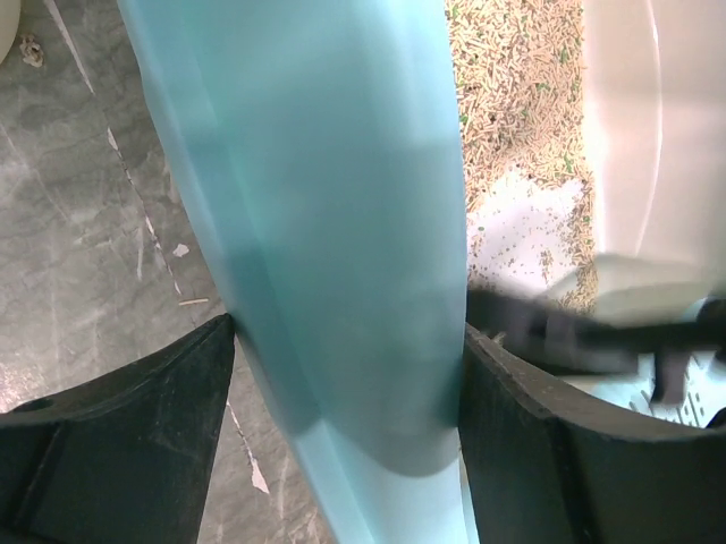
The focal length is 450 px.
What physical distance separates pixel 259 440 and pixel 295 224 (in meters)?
0.18

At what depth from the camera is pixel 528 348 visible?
0.587ft

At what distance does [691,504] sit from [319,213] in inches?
3.24

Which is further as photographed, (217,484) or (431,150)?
(217,484)

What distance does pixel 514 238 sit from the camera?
1.044 ft

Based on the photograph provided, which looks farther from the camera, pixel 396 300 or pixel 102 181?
pixel 102 181

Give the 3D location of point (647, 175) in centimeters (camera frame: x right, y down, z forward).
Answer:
(21.2, -7.4, 32.5)

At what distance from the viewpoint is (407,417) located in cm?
12.8

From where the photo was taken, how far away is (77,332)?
19.8 cm

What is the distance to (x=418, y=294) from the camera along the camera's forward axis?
0.356ft

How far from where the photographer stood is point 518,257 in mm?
324

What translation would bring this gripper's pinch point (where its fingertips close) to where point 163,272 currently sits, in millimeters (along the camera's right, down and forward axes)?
(-89, -19, 63)

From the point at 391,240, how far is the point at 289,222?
26 millimetres

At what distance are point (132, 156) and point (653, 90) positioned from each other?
0.34 meters

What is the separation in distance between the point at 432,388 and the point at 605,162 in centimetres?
29.9

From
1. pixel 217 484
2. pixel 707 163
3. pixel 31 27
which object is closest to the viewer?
pixel 31 27

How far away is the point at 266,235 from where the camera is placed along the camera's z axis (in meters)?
0.11

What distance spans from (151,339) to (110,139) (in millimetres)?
93

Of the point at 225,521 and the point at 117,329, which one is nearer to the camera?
the point at 117,329

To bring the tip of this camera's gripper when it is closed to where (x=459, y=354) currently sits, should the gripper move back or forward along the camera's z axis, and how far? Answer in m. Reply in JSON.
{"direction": "back", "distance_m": 0.025}

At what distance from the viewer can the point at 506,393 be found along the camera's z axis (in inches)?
3.55

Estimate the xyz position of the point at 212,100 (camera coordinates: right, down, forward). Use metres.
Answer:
(-0.034, -0.040, 0.102)

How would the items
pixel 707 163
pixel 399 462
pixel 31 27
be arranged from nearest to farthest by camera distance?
pixel 399 462
pixel 31 27
pixel 707 163

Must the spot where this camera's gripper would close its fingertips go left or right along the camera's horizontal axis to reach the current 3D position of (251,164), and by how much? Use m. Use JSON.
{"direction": "left", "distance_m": 0.020}

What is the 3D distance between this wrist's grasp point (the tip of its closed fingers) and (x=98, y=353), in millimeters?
129

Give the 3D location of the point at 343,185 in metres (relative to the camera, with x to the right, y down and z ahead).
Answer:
(-0.004, -0.020, 0.098)

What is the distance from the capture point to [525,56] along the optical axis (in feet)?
0.95
